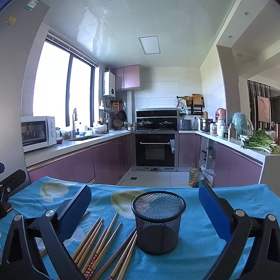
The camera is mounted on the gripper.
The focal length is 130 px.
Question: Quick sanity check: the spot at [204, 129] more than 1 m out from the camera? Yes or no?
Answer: Yes.

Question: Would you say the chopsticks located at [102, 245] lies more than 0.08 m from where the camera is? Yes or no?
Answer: Yes.

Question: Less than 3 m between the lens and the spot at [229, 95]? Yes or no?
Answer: Yes.

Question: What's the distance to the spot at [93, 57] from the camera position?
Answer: 2.07 m.

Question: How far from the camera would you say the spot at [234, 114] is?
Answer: 1.39 m.

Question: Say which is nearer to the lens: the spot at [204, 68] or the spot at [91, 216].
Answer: The spot at [91, 216].

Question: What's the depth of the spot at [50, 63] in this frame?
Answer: 1.23 m.

